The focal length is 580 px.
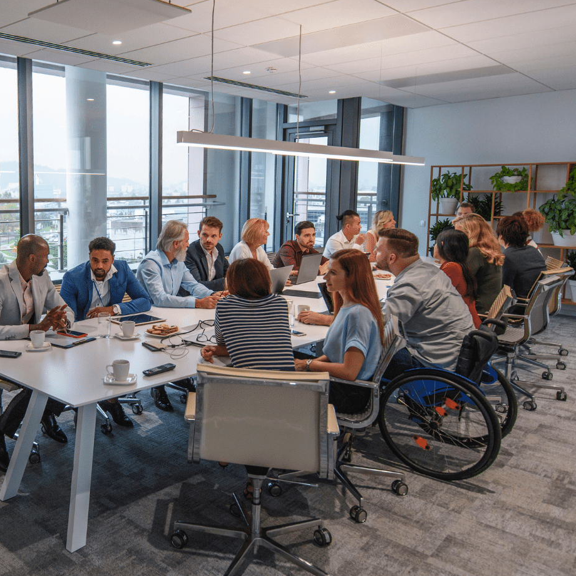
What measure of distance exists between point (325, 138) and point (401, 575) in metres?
6.67

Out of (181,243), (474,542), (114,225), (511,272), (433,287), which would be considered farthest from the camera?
(114,225)

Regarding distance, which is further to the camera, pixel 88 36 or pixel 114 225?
pixel 114 225

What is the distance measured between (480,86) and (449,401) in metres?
5.03

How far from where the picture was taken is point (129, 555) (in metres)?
2.38

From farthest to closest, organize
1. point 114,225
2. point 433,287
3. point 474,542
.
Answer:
point 114,225 > point 433,287 > point 474,542

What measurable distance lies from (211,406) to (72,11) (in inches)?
87.3

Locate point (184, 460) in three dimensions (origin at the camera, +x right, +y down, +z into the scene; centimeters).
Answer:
(-59, 98, 326)

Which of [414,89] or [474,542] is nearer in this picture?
[474,542]

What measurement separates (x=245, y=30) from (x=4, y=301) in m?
2.67

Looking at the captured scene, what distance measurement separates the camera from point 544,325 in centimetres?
449

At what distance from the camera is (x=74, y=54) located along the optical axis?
17.4 feet

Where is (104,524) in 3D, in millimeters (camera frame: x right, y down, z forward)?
(-833, 1074, 2597)

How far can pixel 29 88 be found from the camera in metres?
5.59

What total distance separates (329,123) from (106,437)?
227 inches

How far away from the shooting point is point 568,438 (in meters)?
3.70

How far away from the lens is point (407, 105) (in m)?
8.36

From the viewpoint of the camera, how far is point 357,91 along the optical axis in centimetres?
702

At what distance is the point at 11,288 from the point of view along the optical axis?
3278 millimetres

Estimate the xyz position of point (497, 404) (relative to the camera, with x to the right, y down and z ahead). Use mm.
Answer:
(1496, 835, 4143)

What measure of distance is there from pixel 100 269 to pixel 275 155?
4944mm

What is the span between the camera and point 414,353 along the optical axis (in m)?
3.30

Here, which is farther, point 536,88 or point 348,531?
point 536,88
